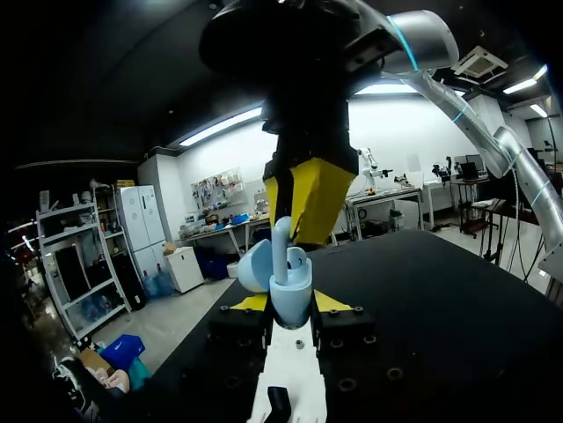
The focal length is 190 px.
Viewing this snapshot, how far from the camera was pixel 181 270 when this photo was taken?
2260 millimetres

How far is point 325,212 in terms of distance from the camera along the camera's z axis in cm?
8.3

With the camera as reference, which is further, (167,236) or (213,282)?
(167,236)

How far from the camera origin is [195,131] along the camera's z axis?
108.17 inches

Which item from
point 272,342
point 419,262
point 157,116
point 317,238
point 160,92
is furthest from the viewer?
point 157,116

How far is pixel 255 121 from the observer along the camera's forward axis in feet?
9.92

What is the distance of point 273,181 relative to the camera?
11.2cm

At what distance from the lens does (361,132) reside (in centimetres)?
275.0

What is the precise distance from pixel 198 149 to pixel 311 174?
4.02m

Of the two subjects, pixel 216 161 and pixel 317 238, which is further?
pixel 216 161

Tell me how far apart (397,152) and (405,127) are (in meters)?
0.56

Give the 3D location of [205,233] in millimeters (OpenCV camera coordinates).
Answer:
(-1437, 193, 2755)

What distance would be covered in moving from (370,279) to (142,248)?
3.29 meters

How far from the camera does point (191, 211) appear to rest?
3409 mm

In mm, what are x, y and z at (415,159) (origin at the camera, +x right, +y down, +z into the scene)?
(1959, -1016, 2416)

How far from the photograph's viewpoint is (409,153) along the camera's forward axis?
8.420 feet

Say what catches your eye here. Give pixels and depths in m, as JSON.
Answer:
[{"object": "pale earbud", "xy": [280, 242], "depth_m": 0.087}, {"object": "light blue earbud case", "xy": [291, 289], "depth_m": 0.087}]

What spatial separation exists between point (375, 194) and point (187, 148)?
12.108ft
